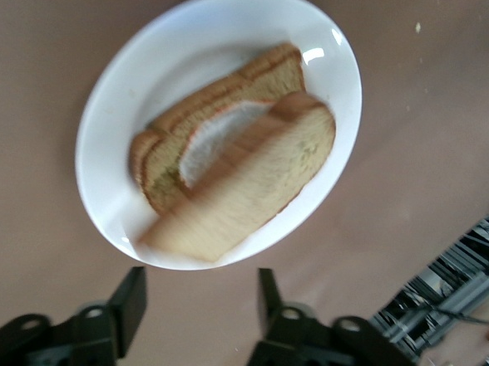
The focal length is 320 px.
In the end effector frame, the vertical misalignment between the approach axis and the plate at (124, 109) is 3.6 in up.
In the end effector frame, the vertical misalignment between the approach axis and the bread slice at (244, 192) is 1.6 in up.
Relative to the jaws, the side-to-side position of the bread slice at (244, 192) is 0.9 in to the right.
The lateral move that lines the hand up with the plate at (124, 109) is 2.0 in to the left.
